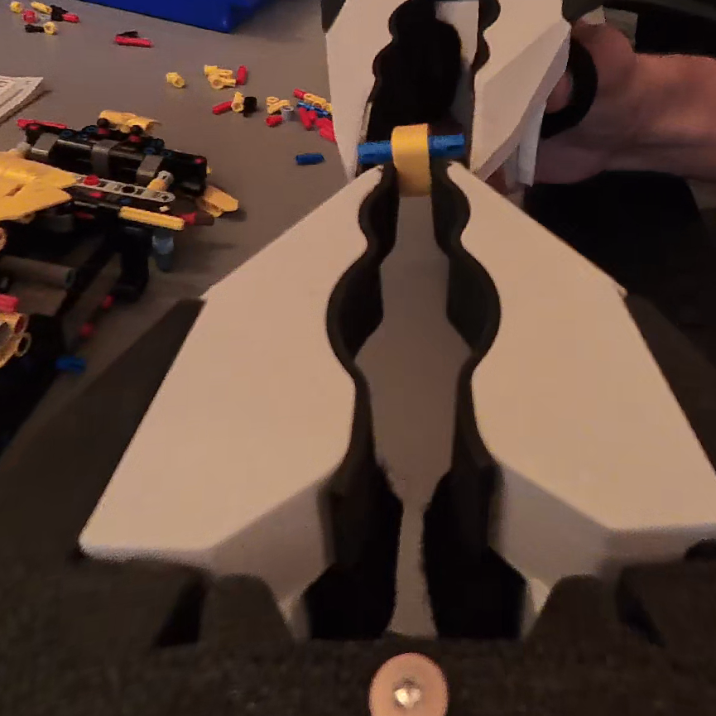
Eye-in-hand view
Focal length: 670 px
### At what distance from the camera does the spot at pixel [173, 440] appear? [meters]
0.079 m

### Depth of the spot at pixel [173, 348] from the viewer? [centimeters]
9.1 cm

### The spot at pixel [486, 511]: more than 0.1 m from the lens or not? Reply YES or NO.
NO

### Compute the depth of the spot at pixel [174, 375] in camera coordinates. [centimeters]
8.7 cm

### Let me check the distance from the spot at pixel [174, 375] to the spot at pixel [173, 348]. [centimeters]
0.5 cm

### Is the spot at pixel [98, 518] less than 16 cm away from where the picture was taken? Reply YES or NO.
YES

